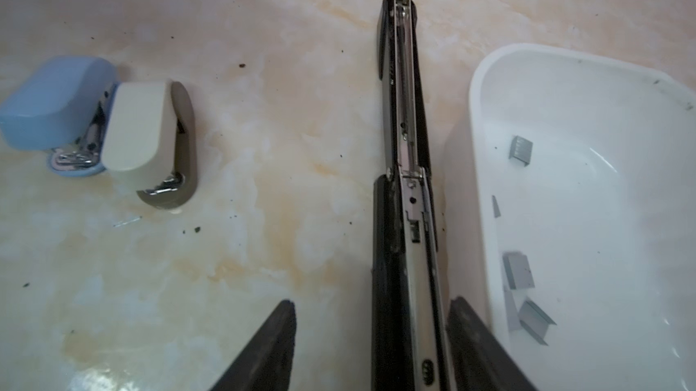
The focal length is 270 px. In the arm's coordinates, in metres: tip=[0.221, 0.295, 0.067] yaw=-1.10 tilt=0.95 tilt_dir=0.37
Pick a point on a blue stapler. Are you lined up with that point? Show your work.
Blue stapler: at (52, 117)
Spot straight below the gripper: (352, 311)
Gap right in the image ≈ -0.143 m
Gap up in the image ≈ 0.075 m
Image right, in the arm's axes = (cos(yaw), sin(yaw)) = (cos(-1.10), sin(-1.10)) = (0.454, -0.891)
Image up, in the arm's axes = (-sin(yaw), cos(yaw)) = (0.891, 0.454)
Move = gap right × image right + gap up × image up = -0.143 × (0.454, -0.891) + 0.075 × (0.891, 0.454) = (0.002, 0.161) m
New position = tip + move = (0.221, 0.295) + (0.002, 0.161) = (0.223, 0.456) m
Distance to move = √(0.002² + 0.161²) = 0.161 m
Lined up (within 0.02 m)? 0.161 ≥ 0.02, so no
